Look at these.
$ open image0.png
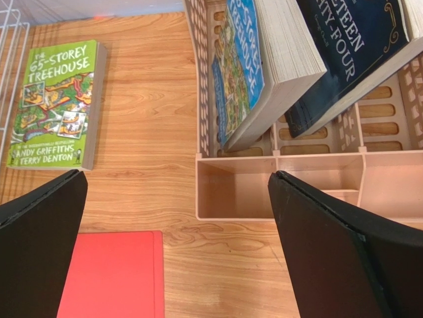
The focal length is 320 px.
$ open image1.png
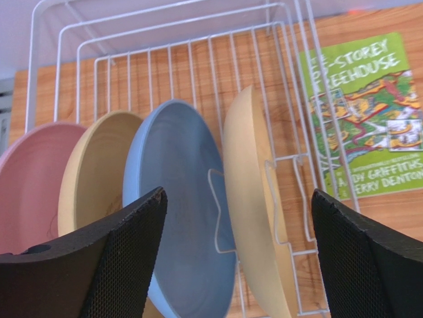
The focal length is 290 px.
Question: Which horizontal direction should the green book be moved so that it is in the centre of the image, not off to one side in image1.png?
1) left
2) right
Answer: 1)

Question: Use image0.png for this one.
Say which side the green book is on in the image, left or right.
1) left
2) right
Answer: 1)

